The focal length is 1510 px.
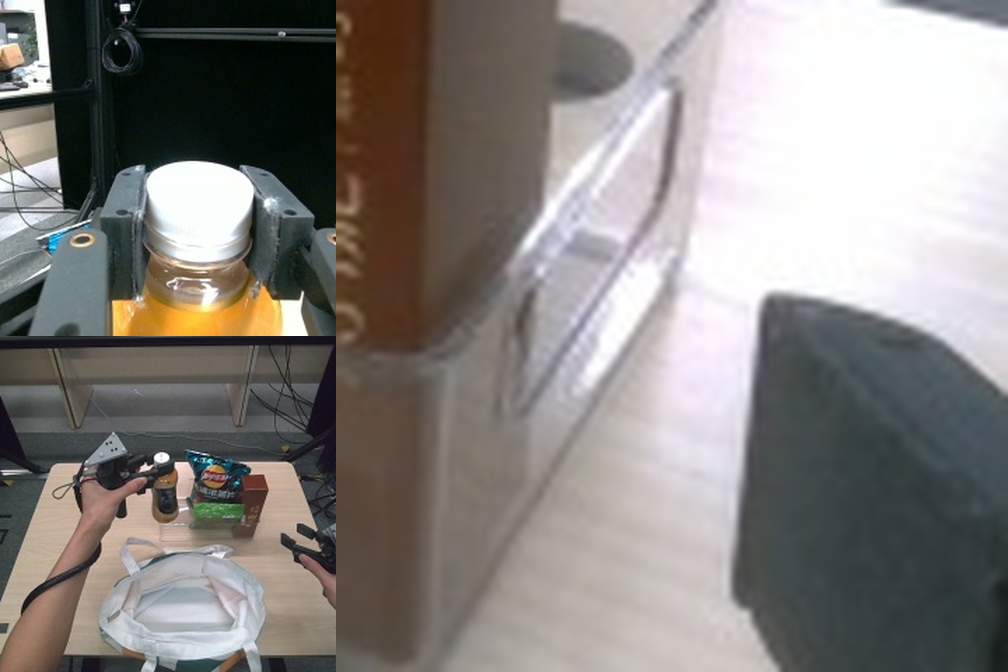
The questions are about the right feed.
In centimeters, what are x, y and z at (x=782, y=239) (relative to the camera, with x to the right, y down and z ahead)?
(2.5, -2.4, 38.5)

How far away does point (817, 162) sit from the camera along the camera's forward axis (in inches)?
16.36

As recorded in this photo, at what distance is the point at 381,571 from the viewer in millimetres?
242

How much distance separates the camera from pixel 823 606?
0.317 ft

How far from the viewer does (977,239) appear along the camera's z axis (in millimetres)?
396

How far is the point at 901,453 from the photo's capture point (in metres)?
0.088

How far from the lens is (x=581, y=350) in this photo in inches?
11.76

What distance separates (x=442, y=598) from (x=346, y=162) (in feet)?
0.296

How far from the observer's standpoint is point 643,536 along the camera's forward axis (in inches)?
11.85

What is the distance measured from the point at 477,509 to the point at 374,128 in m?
0.087

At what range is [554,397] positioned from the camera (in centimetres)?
28.6

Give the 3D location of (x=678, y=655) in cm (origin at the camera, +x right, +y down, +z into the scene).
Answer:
(0.0, 5.7, 28.0)

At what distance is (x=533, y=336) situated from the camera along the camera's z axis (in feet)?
0.839

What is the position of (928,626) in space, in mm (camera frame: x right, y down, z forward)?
(13, 15, 85)
